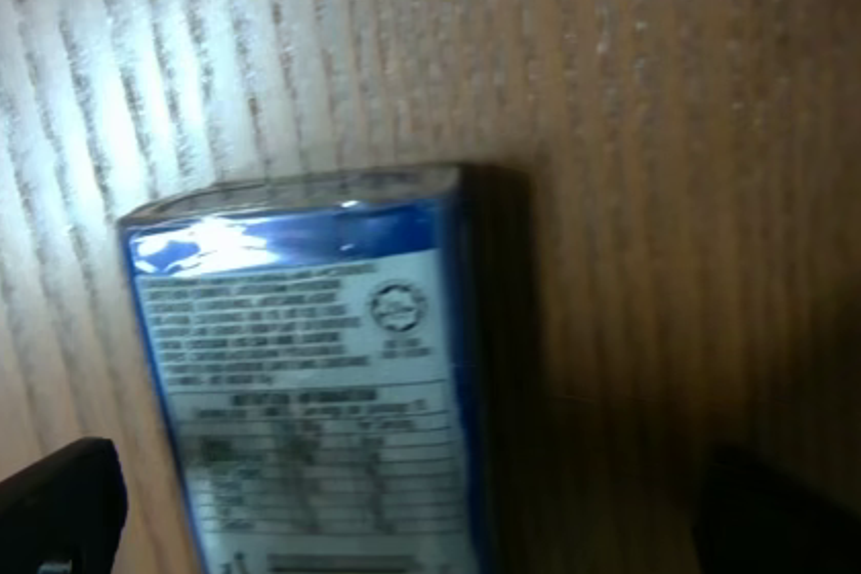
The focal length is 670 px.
Prompt: Along the hand's own axes, what displacement gets it to the blue Oreo pack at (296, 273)?
Response: 1.1 centimetres to the left, 3.6 centimetres up, 0.4 centimetres back.

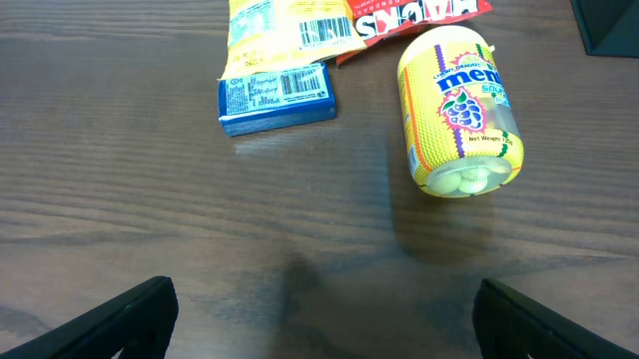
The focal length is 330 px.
Prompt: Along the hand's own axes, what displacement gets it to the yellow packet?
Response: 2.5 centimetres to the left, 6.5 centimetres up, 18.7 centimetres forward.

